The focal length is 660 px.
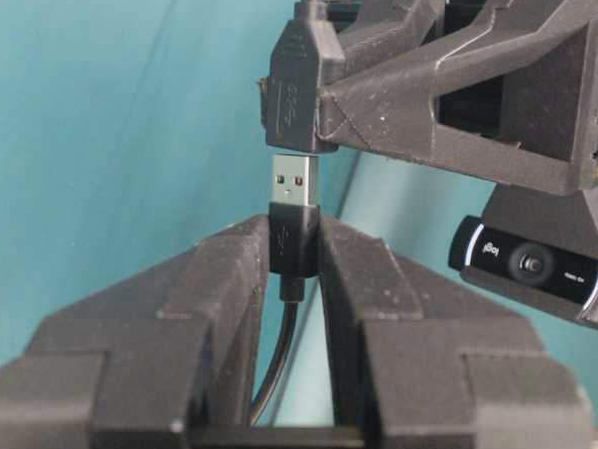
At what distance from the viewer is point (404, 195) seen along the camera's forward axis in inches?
20.55

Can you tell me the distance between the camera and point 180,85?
0.380 meters

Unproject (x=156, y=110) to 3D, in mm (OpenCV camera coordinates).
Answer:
(-80, -64, 368)

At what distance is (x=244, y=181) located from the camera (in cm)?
46.2

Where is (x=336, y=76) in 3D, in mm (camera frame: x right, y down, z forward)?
(8, -30, 133)

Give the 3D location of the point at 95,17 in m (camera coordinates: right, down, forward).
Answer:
(-0.098, -0.099, 0.316)

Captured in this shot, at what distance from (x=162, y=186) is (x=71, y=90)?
90 mm

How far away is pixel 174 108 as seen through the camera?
38.2 centimetres

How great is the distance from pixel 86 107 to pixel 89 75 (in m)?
0.016

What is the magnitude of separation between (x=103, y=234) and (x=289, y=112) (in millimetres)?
245

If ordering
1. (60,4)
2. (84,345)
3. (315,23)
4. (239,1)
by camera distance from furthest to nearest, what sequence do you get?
1. (239,1)
2. (60,4)
3. (315,23)
4. (84,345)

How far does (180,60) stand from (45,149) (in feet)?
0.336

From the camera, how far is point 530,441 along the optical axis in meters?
0.063

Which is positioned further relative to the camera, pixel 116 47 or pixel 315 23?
pixel 116 47

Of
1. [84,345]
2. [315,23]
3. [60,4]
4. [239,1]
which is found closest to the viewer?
[84,345]

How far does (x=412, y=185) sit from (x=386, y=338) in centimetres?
45.6

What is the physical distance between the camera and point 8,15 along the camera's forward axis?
276 millimetres

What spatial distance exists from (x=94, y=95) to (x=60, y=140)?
0.030m

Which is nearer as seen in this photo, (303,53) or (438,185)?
(303,53)

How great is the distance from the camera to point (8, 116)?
0.288 m

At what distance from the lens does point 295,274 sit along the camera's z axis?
0.158 m

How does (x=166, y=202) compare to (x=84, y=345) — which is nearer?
(x=84, y=345)

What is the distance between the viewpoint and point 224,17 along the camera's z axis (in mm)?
401
